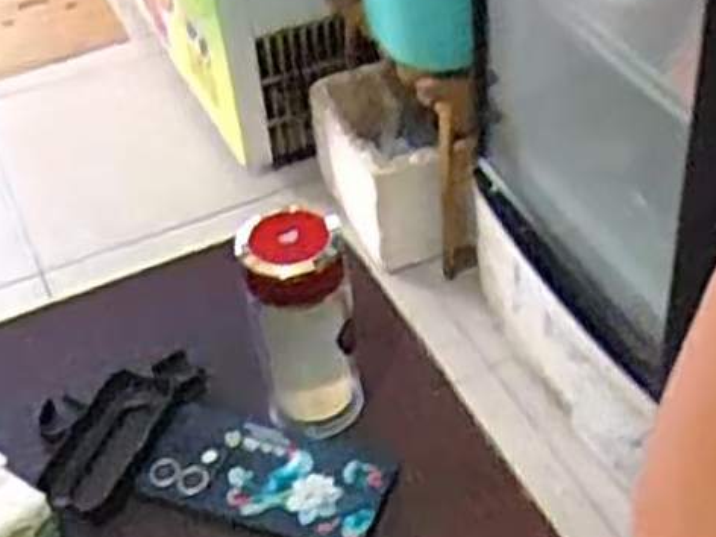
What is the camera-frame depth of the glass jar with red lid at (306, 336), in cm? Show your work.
Edge pixels: (277, 208), (328, 437)
Physical span parallel to the image plane ≈ 15.6 cm
Span in pixels = √((328 − 277)² + (437 − 208)²) = 235 px
Focal length ≈ 1090 px
Depth = focal length × physical span ÷ span in pixels = 1090 × 15.6 ÷ 235 = 72.4 cm
